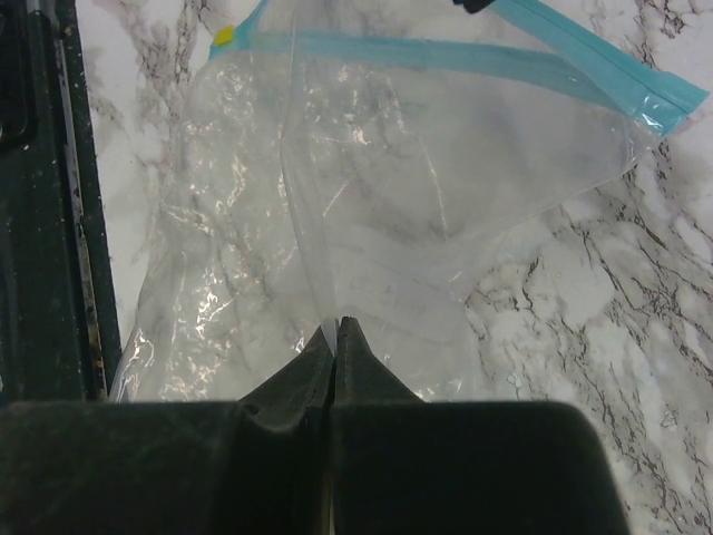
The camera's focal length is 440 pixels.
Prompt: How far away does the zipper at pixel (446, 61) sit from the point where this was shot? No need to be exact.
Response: Approximately 0.25 m

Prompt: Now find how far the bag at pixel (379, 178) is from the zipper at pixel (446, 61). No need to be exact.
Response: Approximately 0.08 m

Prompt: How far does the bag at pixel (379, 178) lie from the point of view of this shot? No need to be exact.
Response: Approximately 0.25 m

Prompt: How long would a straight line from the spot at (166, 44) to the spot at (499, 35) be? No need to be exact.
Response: Approximately 0.22 m

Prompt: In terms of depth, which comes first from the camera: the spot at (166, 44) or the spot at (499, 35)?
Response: The spot at (499, 35)

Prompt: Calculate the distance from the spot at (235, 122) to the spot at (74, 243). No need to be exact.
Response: Approximately 0.14 m

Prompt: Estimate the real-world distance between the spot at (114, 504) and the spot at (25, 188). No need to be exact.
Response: Approximately 0.36 m

